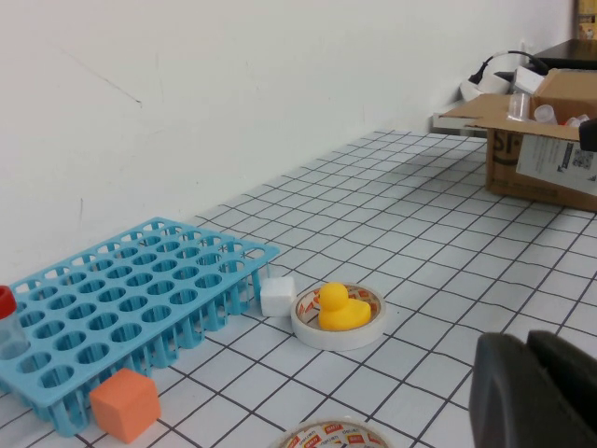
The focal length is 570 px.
Operator: What distance is the spot at (233,67) from the camera at?
Robot: About 83.0 centimetres.
Operator: Point to a cardboard box. Don't guess: give "null" if it isn't shown.
Robot: (541,139)
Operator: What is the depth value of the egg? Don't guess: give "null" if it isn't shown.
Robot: null
